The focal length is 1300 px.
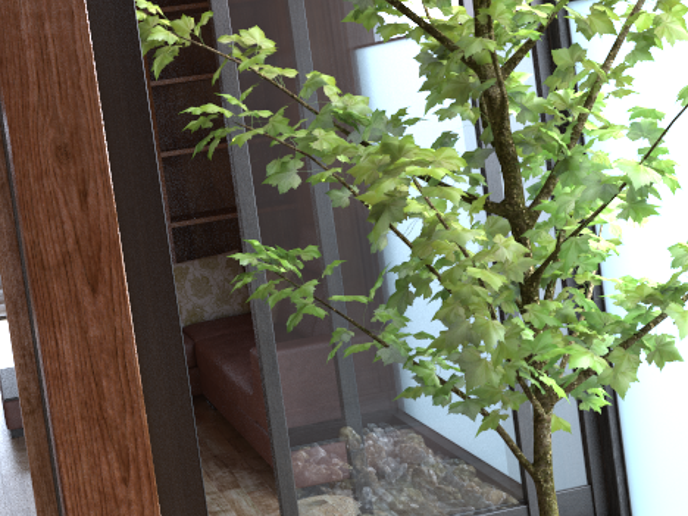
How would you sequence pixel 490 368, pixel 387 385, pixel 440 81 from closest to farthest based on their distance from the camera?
1. pixel 490 368
2. pixel 440 81
3. pixel 387 385

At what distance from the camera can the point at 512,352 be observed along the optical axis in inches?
95.2

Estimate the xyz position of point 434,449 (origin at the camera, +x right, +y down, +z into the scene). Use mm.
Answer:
(254, 543, 3805)

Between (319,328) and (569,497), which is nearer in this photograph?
(319,328)

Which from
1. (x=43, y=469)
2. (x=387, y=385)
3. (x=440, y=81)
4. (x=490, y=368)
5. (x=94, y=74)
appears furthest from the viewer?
(x=387, y=385)

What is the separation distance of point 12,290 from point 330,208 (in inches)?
35.4

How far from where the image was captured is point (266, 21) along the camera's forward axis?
355 centimetres

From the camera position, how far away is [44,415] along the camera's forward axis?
3.40m

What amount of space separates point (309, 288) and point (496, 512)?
1365 millimetres

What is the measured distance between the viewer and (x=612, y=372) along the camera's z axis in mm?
2698

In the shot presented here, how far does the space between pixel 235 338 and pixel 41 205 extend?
15.0 feet

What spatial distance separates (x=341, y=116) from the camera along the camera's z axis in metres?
2.79

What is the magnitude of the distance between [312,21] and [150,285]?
7.36ft

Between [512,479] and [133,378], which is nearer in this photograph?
[133,378]

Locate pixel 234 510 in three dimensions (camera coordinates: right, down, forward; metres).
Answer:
(-0.38, 0.86, 4.51)

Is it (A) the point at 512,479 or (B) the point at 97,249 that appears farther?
(A) the point at 512,479

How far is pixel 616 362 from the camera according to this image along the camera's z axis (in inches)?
107

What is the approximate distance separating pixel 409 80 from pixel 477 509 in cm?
125

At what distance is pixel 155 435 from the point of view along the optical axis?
1.47 metres

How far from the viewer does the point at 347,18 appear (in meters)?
2.74

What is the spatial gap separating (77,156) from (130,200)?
98 millimetres

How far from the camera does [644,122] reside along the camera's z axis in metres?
2.44

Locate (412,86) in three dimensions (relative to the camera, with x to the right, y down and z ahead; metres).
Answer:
(0.19, -0.49, 3.69)
